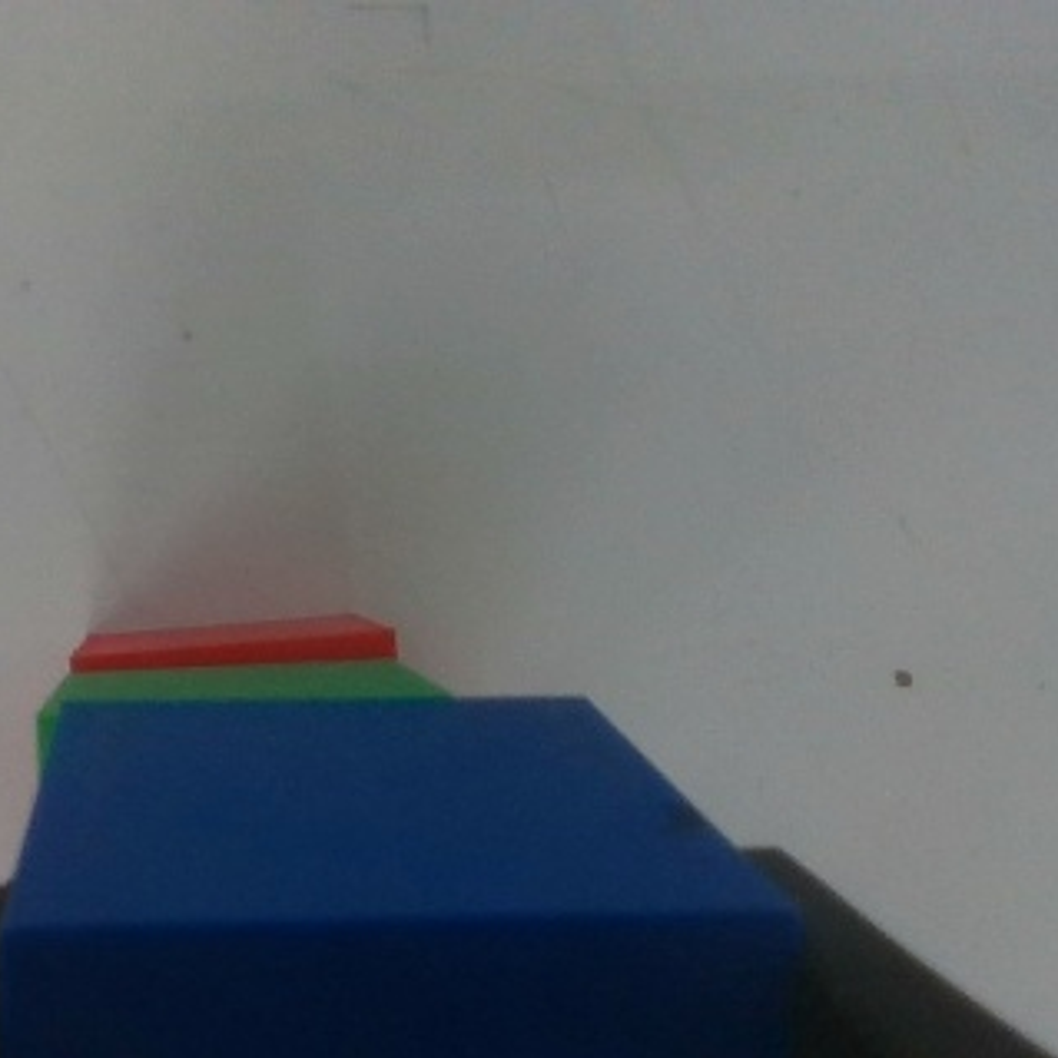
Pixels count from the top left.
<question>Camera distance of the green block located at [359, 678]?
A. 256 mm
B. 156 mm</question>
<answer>A</answer>
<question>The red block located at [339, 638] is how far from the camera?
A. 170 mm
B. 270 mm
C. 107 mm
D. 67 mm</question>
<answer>B</answer>
